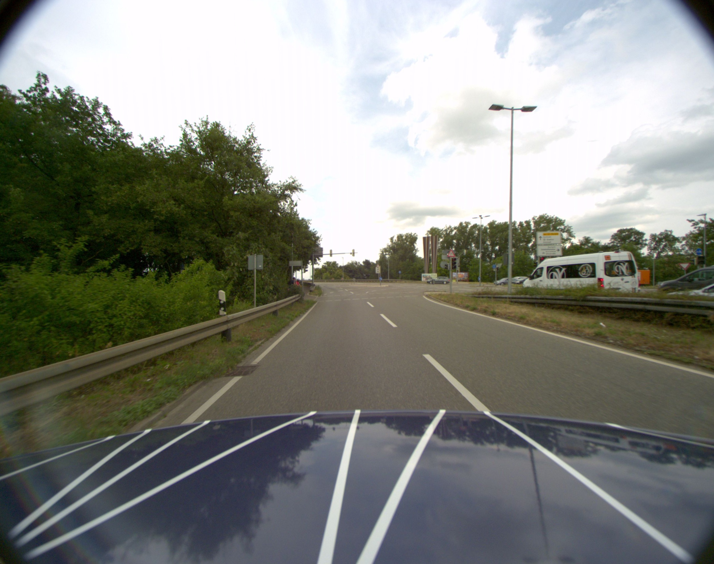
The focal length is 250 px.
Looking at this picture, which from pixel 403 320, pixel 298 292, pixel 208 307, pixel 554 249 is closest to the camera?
pixel 208 307

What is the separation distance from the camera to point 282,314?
11.8 metres

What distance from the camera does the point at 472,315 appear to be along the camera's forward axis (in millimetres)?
10396

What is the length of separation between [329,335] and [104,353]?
4995 millimetres

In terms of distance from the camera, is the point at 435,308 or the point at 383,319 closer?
the point at 383,319

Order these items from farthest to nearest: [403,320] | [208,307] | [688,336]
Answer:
[403,320], [208,307], [688,336]

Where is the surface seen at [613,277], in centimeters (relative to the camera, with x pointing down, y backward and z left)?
(-34, -1199, -1220)

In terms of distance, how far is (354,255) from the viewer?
134 ft

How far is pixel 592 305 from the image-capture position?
794 centimetres

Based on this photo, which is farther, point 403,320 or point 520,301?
point 520,301

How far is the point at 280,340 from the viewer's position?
7.42 m

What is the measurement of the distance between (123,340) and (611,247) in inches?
4327

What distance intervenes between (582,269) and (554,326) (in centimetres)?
867

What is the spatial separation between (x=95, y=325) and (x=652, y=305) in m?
12.6

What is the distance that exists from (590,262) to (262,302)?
638 inches

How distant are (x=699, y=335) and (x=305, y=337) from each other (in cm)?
949

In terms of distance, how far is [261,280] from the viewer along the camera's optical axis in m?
11.7

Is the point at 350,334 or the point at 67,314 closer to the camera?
the point at 67,314

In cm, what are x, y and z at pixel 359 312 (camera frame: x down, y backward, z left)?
(139, -1259, -8)

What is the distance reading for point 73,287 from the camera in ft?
15.5

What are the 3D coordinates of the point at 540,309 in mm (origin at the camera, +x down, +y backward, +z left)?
(1039, -10445, -7587)

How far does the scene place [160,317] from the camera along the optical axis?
5.88 m

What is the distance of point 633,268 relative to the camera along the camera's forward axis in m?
12.1
